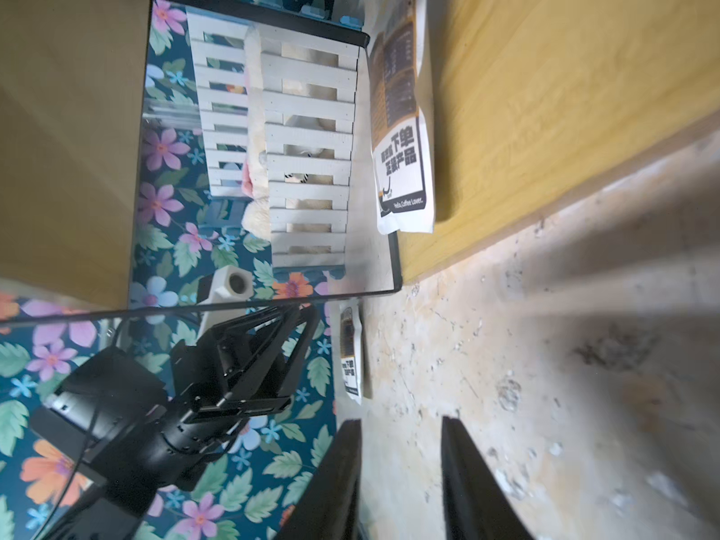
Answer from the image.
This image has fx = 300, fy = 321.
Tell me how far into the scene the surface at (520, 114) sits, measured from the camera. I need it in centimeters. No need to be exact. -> ~10cm
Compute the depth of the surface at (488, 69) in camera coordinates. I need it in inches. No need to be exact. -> ~4in
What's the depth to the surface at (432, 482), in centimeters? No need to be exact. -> ~19cm
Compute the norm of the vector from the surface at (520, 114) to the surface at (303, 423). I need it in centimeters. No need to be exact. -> ~72cm
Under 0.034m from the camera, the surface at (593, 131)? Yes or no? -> no
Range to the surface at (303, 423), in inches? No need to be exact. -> ~27in
